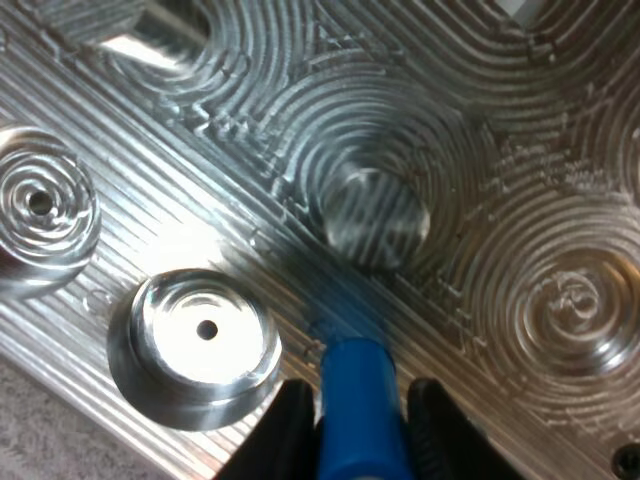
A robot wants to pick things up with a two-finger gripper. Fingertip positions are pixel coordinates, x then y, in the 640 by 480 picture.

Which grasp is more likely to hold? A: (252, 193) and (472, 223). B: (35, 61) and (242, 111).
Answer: A

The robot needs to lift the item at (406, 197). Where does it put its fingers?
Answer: [[284, 243], [445, 149]]

